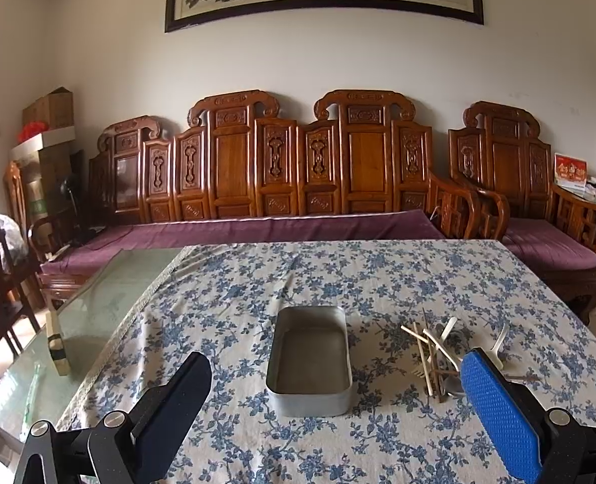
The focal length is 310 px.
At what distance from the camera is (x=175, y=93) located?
5.136 ft

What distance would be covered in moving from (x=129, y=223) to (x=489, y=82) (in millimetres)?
2271

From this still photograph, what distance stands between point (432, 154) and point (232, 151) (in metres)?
1.052

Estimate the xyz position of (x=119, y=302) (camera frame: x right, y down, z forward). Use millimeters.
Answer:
(-475, 147, 710)

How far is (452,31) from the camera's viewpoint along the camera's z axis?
126.6 centimetres

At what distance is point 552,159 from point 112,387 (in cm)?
222.9

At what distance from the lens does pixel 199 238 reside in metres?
1.380

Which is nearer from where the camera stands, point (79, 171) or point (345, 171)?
point (345, 171)

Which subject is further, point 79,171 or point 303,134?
point 79,171

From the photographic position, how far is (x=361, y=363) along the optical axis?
1.586 ft

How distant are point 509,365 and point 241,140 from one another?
60.46 inches

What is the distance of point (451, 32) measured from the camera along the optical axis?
126.9 cm

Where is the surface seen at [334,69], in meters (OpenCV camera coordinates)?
(0.167, -0.920, 1.449)

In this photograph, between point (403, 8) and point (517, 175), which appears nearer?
point (403, 8)

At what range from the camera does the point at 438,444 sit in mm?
316

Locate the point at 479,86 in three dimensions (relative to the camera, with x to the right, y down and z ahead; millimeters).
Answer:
(975, -906, 1355)

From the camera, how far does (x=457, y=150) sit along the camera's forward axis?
4.746ft

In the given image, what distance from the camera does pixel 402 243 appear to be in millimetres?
928

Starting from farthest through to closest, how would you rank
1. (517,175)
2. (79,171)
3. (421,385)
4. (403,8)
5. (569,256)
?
1. (79,171)
2. (517,175)
3. (403,8)
4. (569,256)
5. (421,385)

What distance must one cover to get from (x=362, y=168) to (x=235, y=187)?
668mm

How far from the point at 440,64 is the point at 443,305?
1.419 meters

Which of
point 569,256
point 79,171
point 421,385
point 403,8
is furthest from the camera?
point 79,171

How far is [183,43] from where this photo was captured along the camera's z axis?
145.3 centimetres
